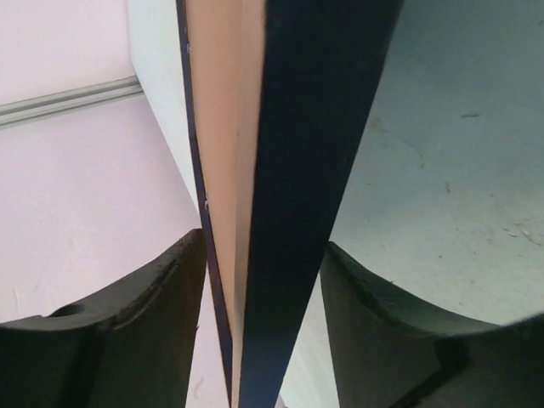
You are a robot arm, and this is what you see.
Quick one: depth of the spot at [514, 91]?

The distance from the camera to the spot at [514, 91] comes out to 13.8 centimetres.

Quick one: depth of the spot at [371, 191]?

The distance from the camera to the spot at [371, 191] comes out to 22.9 centimetres.

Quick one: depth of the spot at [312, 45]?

The distance from the camera to the spot at [312, 45] comes out to 6.2 centimetres.

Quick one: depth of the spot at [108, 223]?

The distance from the camera to the spot at [108, 223] comes out to 69.1 centimetres.

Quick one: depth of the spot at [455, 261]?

The distance from the camera to the spot at [455, 261] comes out to 19.2 centimetres.

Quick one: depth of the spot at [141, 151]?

The distance from the camera to the spot at [141, 151] comes out to 75.5 centimetres.

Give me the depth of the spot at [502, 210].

The spot at [502, 210] is at a depth of 15.9 centimetres.

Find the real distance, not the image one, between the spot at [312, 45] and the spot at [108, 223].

In the real scene, the spot at [312, 45] and the spot at [108, 223] are separated by 71.0 centimetres, point to point.

